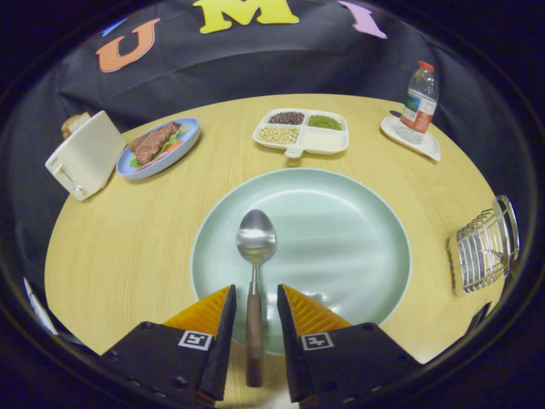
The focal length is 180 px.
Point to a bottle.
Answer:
(419,101)

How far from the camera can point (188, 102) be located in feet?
1.770

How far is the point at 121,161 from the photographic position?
0.868 feet

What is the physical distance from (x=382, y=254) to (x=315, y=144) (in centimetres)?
19.9

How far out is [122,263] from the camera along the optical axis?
159 millimetres

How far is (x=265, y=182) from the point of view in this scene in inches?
7.81

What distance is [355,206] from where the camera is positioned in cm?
18.4

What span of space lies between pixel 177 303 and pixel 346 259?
168 mm

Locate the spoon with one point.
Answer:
(255, 267)

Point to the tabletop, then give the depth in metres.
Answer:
(122, 245), 0.177 metres

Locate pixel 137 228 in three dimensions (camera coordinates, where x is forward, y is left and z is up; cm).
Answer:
(19.4, 18.0, -3.5)

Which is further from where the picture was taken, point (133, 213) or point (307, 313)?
point (133, 213)

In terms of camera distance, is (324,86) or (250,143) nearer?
(250,143)

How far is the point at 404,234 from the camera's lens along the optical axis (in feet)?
0.453

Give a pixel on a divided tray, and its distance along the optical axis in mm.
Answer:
(301,134), 274 mm

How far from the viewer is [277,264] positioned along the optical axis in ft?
0.506

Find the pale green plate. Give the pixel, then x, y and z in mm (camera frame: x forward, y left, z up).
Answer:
(350, 226), at (172, -79, -25)

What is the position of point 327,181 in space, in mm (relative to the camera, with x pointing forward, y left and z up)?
(198, -61, 30)

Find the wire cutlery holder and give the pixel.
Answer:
[483, 247]

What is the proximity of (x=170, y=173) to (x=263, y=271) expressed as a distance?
0.757ft

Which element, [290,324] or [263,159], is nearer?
[290,324]

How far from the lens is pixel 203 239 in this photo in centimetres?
15.6

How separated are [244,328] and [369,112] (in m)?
0.552
